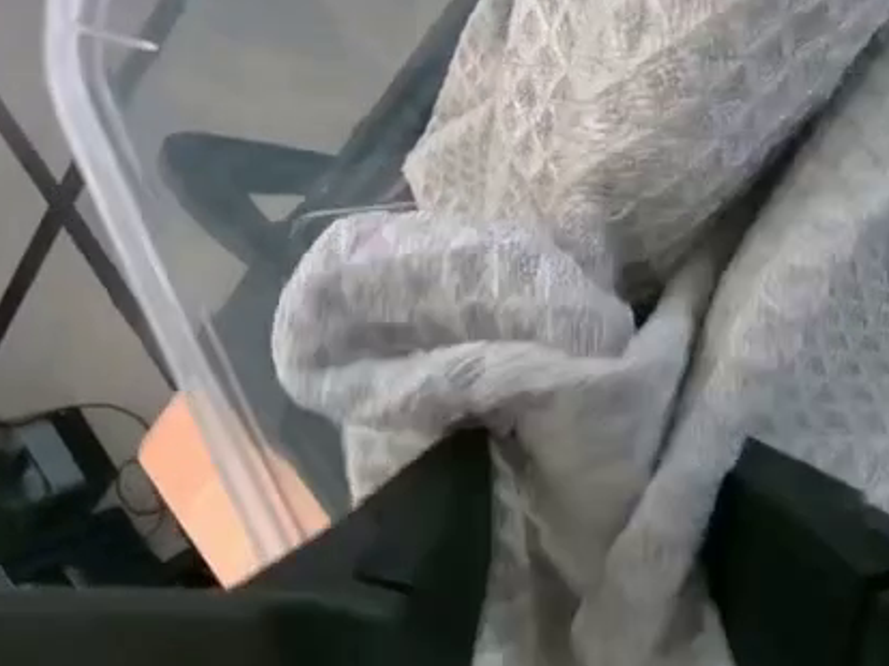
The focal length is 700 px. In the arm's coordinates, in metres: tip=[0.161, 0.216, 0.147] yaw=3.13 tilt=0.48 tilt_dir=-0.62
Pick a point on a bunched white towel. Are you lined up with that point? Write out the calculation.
Bunched white towel: at (692, 353)
Spot straight below the gripper: (589, 458)
Error right in the image ~ 0.017 m
Error up in the image ~ 0.018 m
Image right, in the arm's axes = (cos(yaw), sin(yaw)) = (cos(3.13), sin(3.13)) = (-1.000, 0.012)
Image up, in the arm's axes = (-sin(yaw), cos(yaw)) = (-0.012, -1.000)
Move = error right * image right + error up * image up = 0.017 * (-1.000, 0.012) + 0.018 * (-0.012, -1.000) = (-0.017, -0.018) m
New position = tip + move = (0.161, 0.216) + (-0.017, -0.018) = (0.144, 0.198) m
Length of the move = sqrt((-0.017)**2 + (-0.018)**2) = 0.025 m
Lined up (within 0.02 m)? 0.025 >= 0.02, so no
